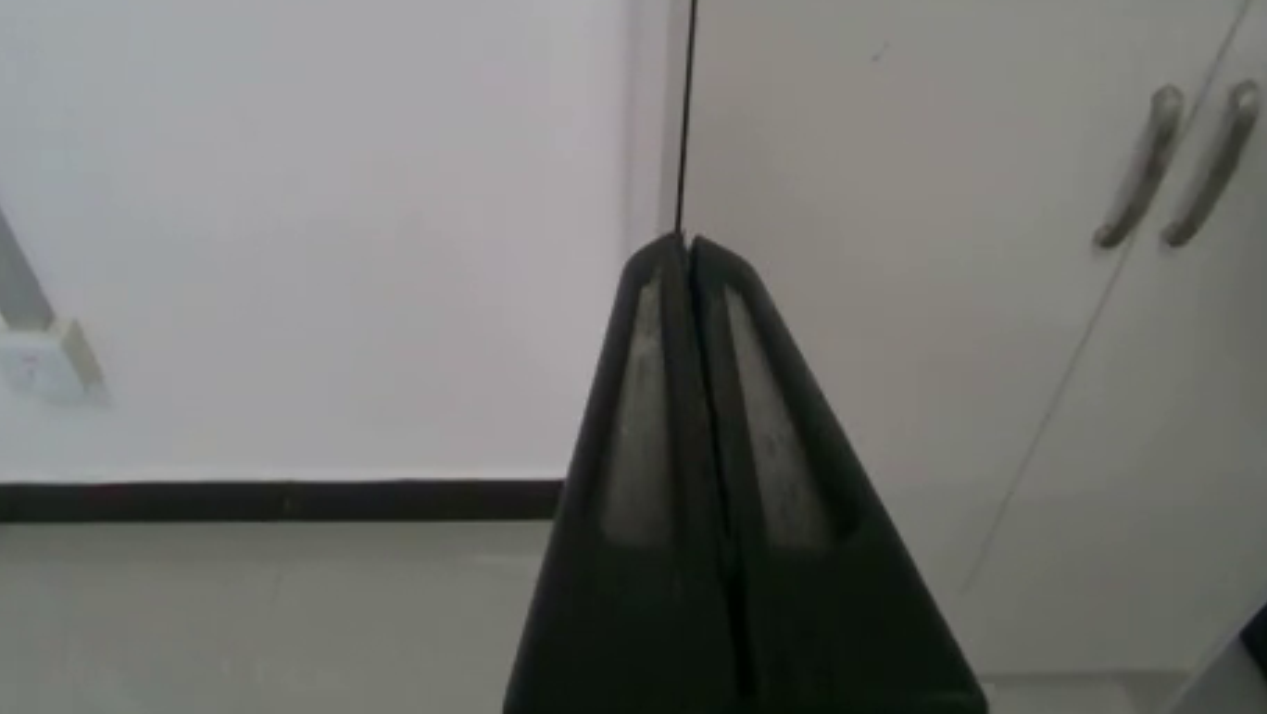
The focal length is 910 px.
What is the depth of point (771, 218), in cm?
40.4
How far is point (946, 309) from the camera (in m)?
0.448
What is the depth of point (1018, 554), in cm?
59.8
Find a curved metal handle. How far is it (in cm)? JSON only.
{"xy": [1151, 165], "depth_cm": 38.8}
